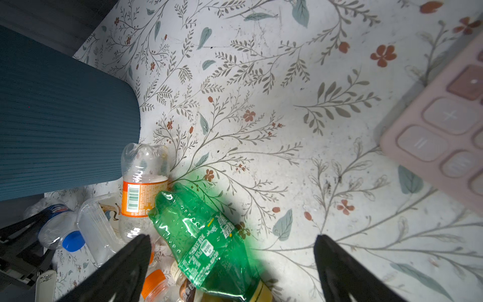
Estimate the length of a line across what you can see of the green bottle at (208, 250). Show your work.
Real size ~ 7.1 cm
Edges: (179, 268), (238, 233)
Apparent size = sqrt((238 - 179)**2 + (268 - 233)**2) = 69 px
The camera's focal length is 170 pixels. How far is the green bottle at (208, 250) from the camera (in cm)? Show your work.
Distance = focal length * real size / apparent size = 170 * 7.1 / 69 = 17.5 cm
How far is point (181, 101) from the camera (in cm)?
26.1
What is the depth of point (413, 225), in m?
0.128
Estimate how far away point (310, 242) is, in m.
0.163
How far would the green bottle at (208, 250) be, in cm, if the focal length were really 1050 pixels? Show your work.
Distance = focal length * real size / apparent size = 1050 * 7.1 / 69 = 108.0 cm
